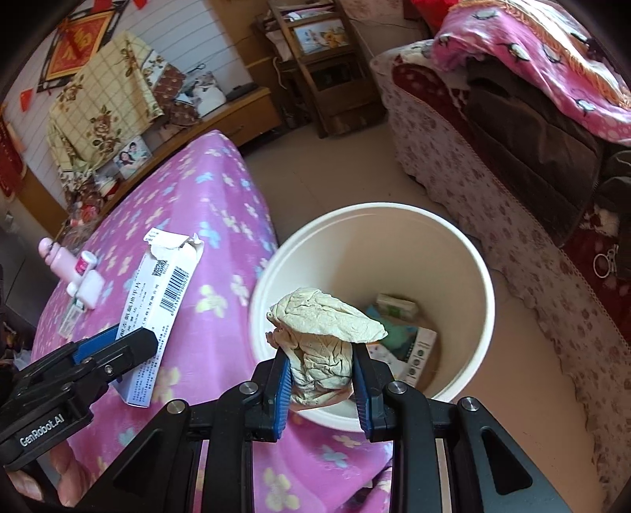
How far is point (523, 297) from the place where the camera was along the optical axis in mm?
449

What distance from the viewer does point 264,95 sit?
103.0cm

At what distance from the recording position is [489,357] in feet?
1.45

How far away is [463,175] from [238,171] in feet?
1.78

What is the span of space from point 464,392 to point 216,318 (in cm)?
52.0

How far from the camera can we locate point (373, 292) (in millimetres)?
444

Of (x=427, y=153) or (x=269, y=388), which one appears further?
(x=427, y=153)

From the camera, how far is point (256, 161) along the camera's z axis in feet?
4.34

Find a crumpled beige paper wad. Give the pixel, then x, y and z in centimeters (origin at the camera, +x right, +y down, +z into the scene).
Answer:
(322,336), at (0.2, 2.3, 10.0)

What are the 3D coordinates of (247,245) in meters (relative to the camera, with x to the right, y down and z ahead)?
(-0.112, -0.056, 0.375)

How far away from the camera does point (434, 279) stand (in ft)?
1.07

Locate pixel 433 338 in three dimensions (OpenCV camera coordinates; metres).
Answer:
(0.195, 0.099, 0.373)

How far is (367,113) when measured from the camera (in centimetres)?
107.8

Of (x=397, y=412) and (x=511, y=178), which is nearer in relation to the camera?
(x=397, y=412)

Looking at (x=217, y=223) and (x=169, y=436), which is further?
(x=217, y=223)

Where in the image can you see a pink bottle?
[63,264]

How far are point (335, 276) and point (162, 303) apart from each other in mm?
287

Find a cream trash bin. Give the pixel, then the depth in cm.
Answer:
(483,300), 19.4 cm

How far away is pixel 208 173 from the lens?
0.37 metres

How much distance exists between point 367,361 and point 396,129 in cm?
81.8
